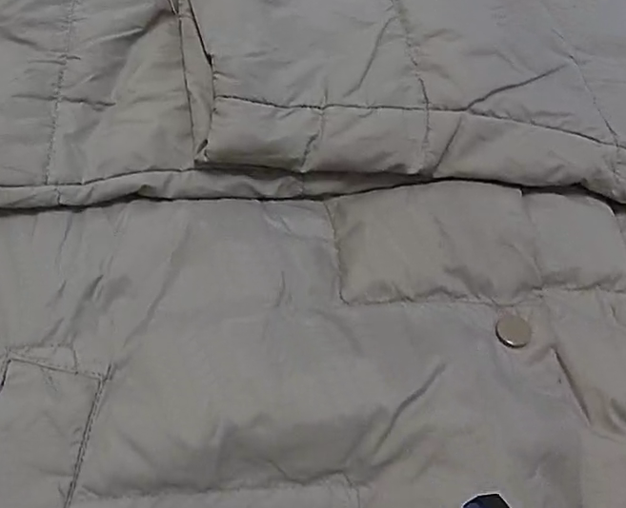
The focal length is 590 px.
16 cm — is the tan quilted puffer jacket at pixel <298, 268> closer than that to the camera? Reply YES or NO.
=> NO.
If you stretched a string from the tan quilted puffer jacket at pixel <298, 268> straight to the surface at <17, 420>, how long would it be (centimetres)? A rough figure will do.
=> Roughly 11 cm.
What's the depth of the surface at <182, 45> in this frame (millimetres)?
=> Roughly 239 mm.
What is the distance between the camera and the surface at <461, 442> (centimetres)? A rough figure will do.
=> Roughly 19 cm.
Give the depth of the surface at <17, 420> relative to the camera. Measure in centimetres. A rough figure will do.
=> Roughly 17 cm.
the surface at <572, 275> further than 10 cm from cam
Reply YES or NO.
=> YES.
